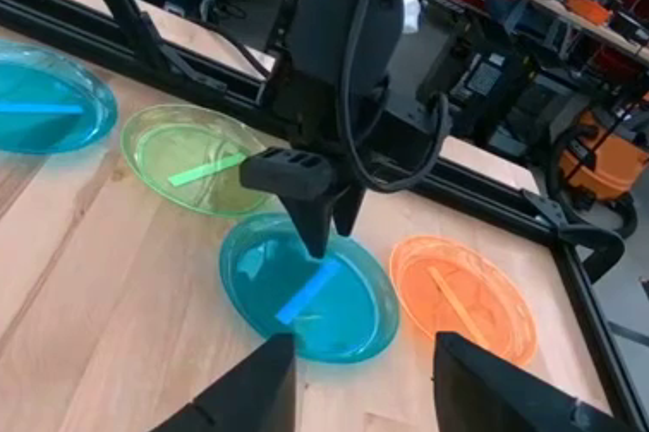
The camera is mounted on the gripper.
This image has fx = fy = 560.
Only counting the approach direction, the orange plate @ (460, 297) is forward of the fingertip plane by 15.3 inches.
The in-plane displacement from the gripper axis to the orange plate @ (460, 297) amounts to 5.3 inches right and 6.5 inches down.
